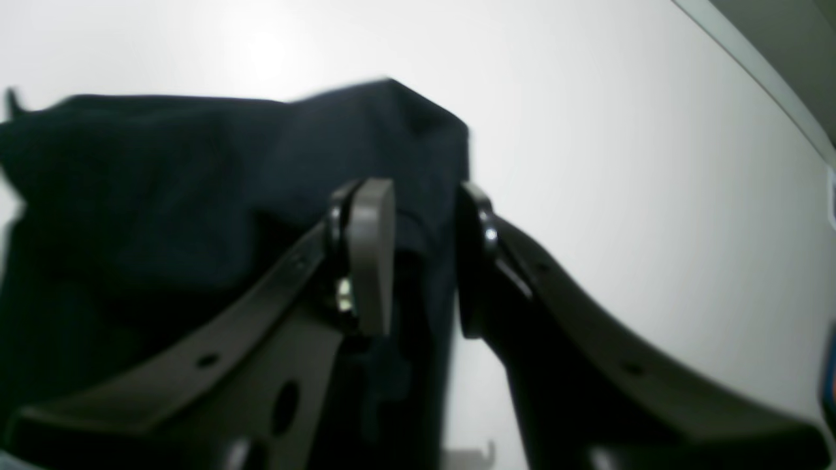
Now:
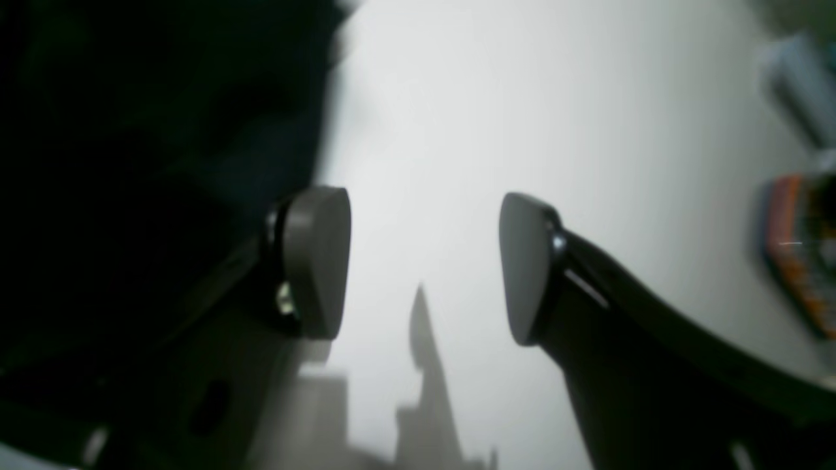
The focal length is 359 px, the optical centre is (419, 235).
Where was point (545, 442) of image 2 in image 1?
out of view
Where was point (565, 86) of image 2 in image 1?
[652, 246]
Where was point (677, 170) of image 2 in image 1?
[762, 329]
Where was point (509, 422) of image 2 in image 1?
out of view
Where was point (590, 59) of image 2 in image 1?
[676, 218]
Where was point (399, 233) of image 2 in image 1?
[493, 394]
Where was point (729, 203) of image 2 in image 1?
[817, 363]
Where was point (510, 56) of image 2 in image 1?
[602, 220]
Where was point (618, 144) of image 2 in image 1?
[701, 303]
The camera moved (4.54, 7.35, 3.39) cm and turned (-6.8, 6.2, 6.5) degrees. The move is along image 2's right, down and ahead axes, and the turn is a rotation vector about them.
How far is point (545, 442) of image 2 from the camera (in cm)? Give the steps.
Same point in image 1: out of view, so can't triangulate
Estimated depth: about 23.9 cm
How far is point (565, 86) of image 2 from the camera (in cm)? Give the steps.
Same point in image 1: (652, 246)
Lens distortion: small
With the camera's turn undone = (652, 246) rotated by (6.8, -6.2, -6.5) degrees = (599, 181)
Disparity in y = 181 - 86 = 95 px
Pixels from centre = 181 - 235 = -54 px
Depth = (focal length * move down - pixels from centre * move ahead) / disparity = (359 * 7.35 - (-54) * 3.39) / 95 = (2638.65 - (-183.06)) / 95 = 2821.71 / 95 = 29.7 cm
